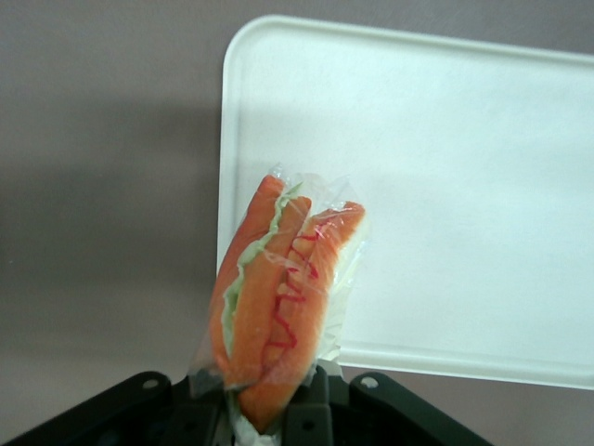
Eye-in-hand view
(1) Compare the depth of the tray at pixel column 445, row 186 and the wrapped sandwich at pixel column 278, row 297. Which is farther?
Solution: tray
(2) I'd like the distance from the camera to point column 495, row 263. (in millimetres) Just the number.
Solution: 293
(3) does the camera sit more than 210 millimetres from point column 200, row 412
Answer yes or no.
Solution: No
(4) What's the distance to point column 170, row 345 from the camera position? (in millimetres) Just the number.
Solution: 333
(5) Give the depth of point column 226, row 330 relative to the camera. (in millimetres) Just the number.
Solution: 112
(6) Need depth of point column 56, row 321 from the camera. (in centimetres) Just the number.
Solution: 33
